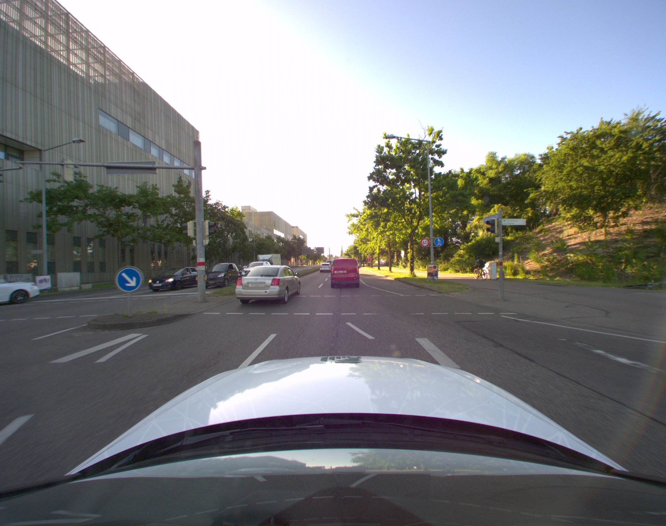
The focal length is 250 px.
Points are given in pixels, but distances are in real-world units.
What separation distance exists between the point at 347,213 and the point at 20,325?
2764 centimetres

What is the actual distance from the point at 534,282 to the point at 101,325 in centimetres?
1882

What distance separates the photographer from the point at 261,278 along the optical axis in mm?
8376

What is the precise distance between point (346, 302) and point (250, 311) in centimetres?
354

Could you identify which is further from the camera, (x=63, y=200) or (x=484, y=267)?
(x=63, y=200)

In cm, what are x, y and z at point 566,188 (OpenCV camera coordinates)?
(1631, -513, 1778)

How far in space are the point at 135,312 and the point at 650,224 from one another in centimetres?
2828

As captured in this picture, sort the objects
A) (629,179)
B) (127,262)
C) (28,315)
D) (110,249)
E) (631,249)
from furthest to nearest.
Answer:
(127,262), (110,249), (629,179), (631,249), (28,315)

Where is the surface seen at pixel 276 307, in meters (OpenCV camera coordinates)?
(-2.17, 1.60, 8.87)

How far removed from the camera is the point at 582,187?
654 inches

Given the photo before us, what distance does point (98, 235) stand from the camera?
27.4 meters

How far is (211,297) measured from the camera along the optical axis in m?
11.1

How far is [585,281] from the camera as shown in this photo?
14002mm

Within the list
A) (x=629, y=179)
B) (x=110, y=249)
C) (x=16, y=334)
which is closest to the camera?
(x=16, y=334)

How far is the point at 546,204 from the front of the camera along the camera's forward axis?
61.9 ft

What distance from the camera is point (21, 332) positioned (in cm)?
593

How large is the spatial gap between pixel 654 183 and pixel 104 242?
47477 mm

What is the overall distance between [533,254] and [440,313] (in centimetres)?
1517

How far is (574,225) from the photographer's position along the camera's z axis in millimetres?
18329

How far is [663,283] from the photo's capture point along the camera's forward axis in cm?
1066

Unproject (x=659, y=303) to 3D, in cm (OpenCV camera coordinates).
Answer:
(1013, 132, 784)

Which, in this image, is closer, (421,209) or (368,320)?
(368,320)
